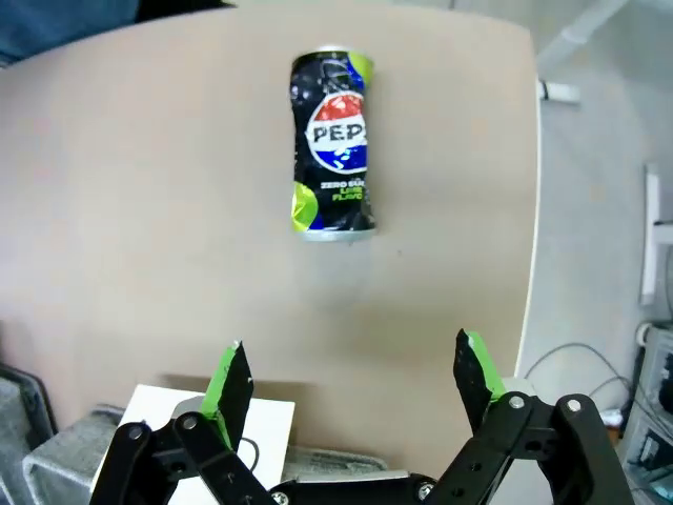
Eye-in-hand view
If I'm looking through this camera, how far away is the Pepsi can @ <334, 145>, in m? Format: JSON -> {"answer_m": 0.207}
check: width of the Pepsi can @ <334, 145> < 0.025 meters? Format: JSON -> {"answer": false}
